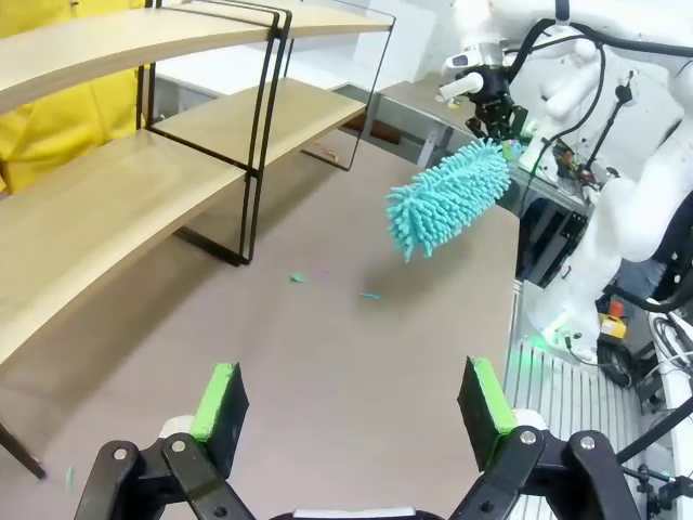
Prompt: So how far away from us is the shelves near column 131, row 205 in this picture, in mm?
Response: 367 millimeters.

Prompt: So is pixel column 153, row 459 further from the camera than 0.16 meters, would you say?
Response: No.

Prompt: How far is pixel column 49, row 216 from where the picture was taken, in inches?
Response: 12.7 inches.

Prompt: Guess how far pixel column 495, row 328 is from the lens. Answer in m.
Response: 0.617 meters.

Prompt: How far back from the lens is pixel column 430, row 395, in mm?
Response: 486 millimeters.

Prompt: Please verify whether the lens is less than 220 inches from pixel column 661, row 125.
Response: Yes.

